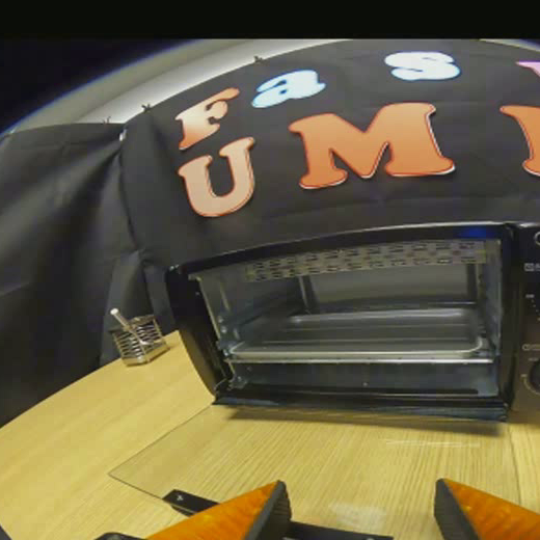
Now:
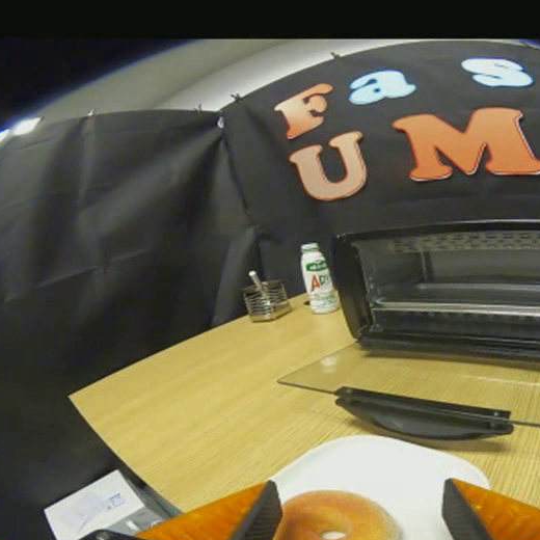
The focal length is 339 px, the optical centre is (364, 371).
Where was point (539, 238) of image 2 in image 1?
[438, 249]
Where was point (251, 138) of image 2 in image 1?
[147, 151]
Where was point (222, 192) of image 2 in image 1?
[108, 214]
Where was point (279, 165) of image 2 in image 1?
[169, 180]
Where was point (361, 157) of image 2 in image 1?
[251, 165]
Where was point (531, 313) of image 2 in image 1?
[432, 358]
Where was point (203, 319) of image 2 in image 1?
[89, 359]
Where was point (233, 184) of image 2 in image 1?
[119, 204]
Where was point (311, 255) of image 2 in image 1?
hidden
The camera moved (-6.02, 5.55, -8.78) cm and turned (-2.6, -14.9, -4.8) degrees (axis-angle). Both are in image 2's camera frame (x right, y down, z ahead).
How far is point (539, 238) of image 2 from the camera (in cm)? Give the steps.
Match in image 1: (438, 249)
Lens distortion: too large to triangulate
Estimated depth ≈ 29.2 cm
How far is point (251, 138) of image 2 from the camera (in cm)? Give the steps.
Match in image 1: (147, 151)
Lens distortion: too large to triangulate
Estimated depth ≈ 92.8 cm
